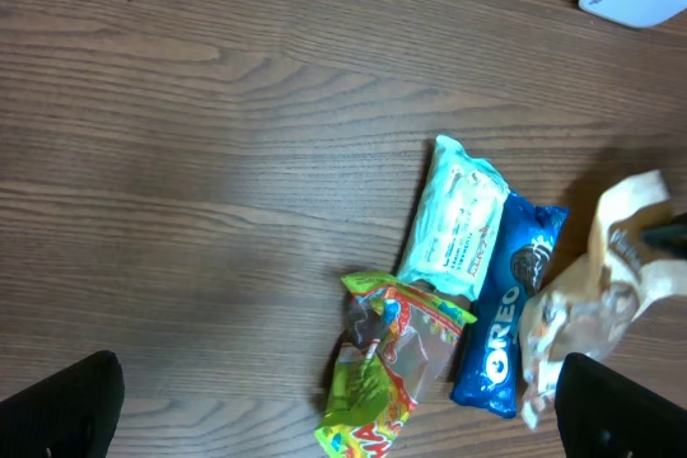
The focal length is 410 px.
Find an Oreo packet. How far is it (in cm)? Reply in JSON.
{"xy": [531, 224], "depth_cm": 34.3}
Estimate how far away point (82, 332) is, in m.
0.317
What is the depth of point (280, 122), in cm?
33.7
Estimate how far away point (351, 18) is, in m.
0.344
